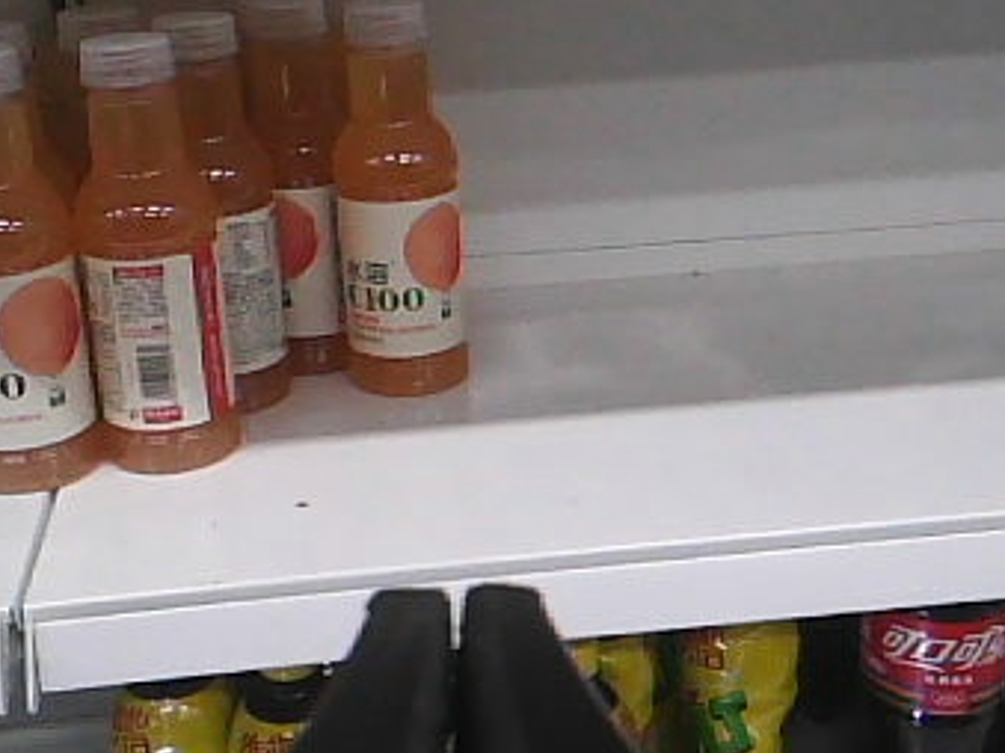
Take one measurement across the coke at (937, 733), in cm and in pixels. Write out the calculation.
Real size ≈ 6.2 cm
Edges: (870, 733), (985, 733)
Apparent size = 985 − 870 = 115 px
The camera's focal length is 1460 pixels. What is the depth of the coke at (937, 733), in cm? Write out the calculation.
Distance = focal length × real size ÷ apparent size = 1460 × 6.2 ÷ 115 = 78.7 cm
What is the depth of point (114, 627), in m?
0.579
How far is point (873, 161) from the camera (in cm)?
92.4
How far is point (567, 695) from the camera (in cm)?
9.6
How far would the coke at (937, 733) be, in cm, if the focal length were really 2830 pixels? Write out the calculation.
Distance = focal length × real size ÷ apparent size = 2830 × 6.2 ÷ 115 = 152.6 cm
